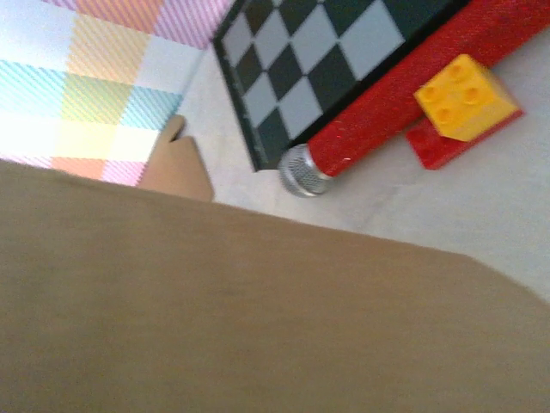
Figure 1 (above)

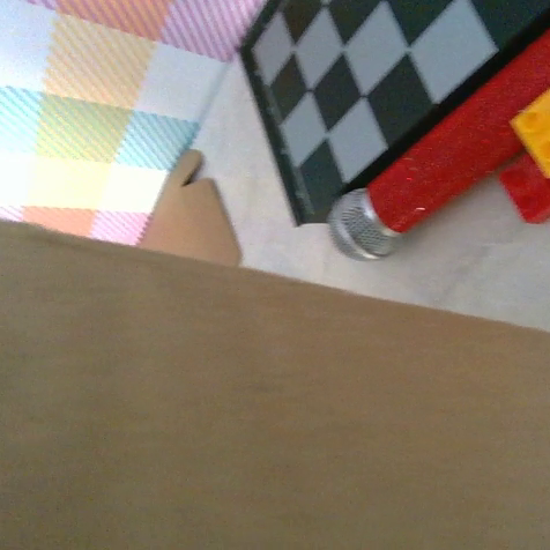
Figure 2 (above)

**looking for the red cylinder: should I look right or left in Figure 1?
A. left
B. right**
B. right

